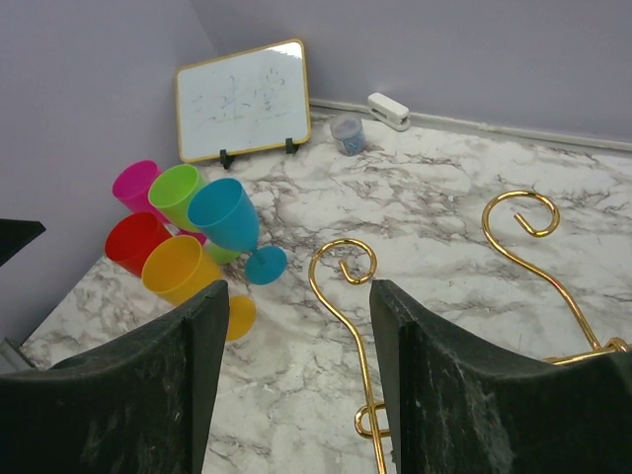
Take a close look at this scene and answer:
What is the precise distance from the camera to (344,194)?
683mm

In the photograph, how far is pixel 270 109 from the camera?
2.566 ft

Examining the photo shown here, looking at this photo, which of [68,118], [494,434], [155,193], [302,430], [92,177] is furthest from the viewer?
[92,177]

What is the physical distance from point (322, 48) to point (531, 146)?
1.397ft

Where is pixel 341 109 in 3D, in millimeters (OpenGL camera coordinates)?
(50, 280, -837)

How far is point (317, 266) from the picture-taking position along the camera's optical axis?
613mm

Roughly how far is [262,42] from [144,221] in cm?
49.9

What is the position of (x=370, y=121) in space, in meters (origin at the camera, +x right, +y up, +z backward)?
(0.105, 0.232, -0.773)

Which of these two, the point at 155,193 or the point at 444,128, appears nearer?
the point at 155,193

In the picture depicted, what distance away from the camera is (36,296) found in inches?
29.27

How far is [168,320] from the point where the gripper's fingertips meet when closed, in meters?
0.058

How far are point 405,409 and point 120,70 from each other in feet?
2.825

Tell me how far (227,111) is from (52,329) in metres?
0.537

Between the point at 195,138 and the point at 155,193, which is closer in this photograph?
the point at 155,193

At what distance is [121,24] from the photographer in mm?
737

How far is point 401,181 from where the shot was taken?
66.2cm

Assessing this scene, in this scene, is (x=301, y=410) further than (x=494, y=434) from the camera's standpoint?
Yes

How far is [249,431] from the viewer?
1.633 feet

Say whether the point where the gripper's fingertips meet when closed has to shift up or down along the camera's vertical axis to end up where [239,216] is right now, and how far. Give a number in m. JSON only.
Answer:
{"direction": "up", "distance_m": 0.047}

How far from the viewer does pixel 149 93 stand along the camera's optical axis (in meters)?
0.818

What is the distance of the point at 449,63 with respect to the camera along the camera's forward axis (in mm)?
639

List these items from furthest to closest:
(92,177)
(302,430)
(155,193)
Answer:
(92,177)
(155,193)
(302,430)

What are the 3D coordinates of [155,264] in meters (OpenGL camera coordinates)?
(-0.208, -0.032, -0.497)

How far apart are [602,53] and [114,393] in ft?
2.173

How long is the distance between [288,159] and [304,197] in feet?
0.384

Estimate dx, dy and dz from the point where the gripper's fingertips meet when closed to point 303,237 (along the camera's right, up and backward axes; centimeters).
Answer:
(-1.7, 2.1, -50.6)

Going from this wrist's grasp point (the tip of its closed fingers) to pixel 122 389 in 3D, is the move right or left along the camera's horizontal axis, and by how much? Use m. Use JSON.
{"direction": "left", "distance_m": 0.027}
